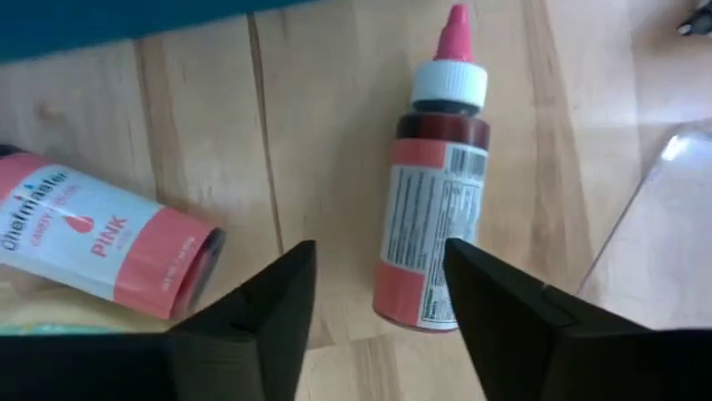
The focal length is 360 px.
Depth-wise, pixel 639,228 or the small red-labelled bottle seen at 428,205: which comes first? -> the small red-labelled bottle seen at 428,205
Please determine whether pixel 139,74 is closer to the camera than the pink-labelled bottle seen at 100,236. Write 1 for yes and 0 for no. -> 0
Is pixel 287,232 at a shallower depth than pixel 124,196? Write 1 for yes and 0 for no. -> 0
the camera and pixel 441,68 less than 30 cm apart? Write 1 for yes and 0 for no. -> 1
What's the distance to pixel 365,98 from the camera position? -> 15.0 cm
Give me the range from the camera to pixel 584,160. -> 16.8 cm
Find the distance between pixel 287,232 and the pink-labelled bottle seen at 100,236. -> 6.3 cm
